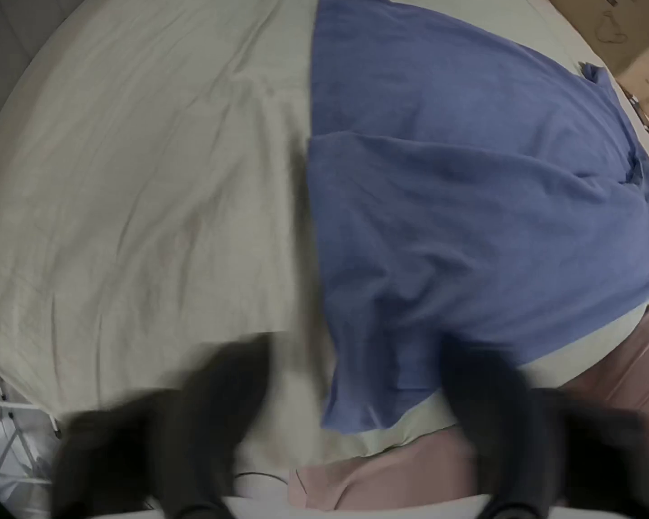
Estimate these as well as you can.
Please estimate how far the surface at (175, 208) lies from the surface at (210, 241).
31 mm.

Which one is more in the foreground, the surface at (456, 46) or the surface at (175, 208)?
The surface at (175, 208).

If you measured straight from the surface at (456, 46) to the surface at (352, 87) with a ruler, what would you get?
137 mm.

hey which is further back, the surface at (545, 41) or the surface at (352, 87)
The surface at (545, 41).

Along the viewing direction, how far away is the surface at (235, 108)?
144 mm.

